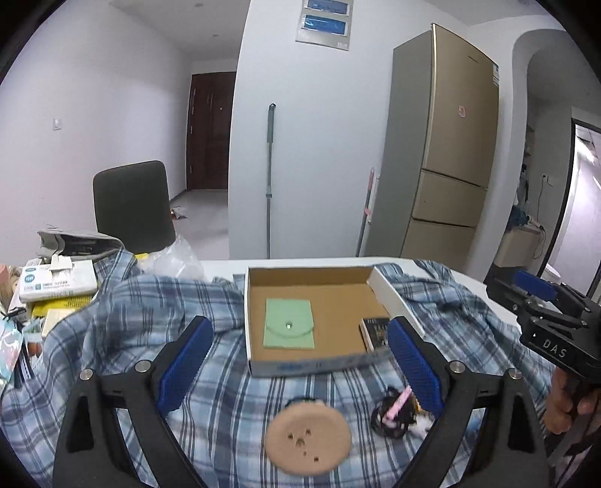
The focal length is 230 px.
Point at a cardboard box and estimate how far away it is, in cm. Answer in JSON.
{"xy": [343, 295], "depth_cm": 40.6}
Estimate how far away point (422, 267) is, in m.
0.550
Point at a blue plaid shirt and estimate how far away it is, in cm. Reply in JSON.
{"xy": [138, 312], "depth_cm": 24.1}
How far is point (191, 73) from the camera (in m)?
2.671
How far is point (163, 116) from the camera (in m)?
2.290
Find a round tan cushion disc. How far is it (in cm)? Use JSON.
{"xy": [307, 439], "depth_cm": 16.1}
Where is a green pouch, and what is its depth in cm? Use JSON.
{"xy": [289, 319], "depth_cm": 33.3}
